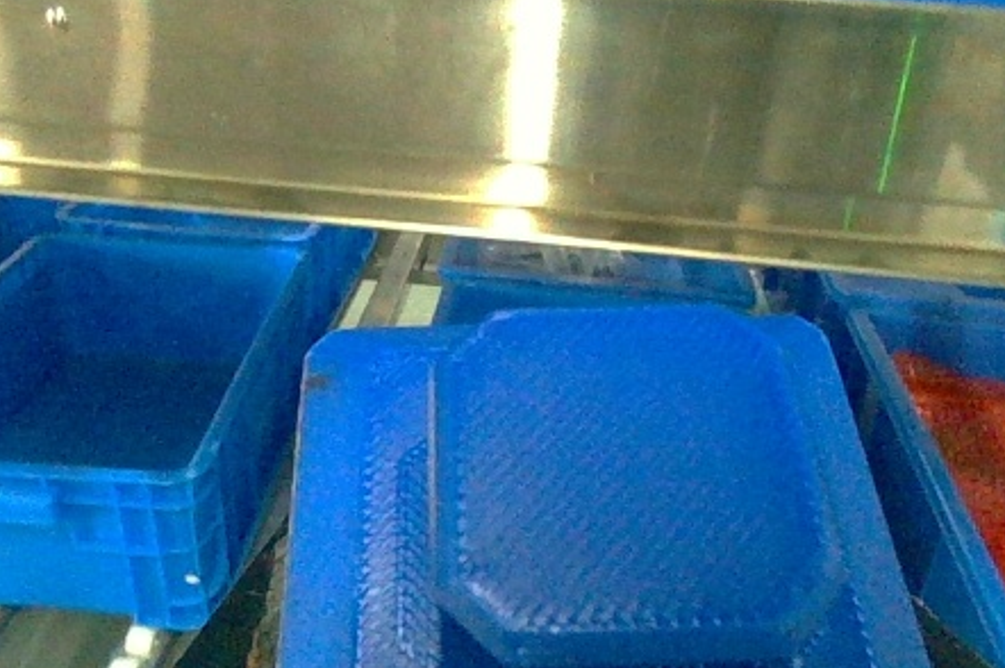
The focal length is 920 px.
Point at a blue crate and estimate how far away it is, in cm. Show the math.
Pixel: (671, 514)
Opposite edges: (289, 578), (899, 578)
Apparent size = 899 - 289 = 610 px
Physical size ≈ 4.5 cm
Depth = focal length * physical size / apparent size = 920 * 4.5 / 610 = 6.8 cm
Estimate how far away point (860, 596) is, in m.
0.07
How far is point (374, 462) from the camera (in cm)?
6.9
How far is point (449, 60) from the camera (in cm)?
32.5
